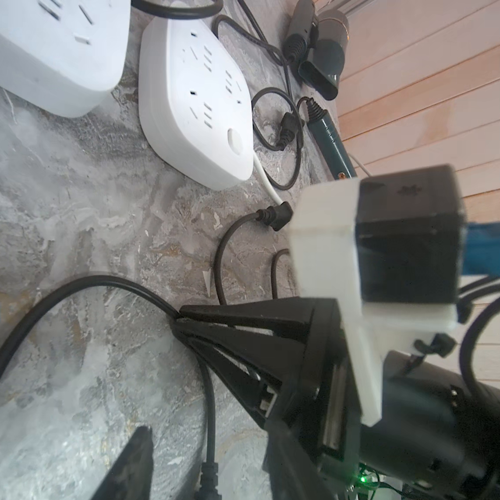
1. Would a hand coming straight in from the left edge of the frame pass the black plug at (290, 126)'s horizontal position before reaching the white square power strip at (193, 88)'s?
no
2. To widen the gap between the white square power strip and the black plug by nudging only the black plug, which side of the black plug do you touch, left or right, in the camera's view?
left
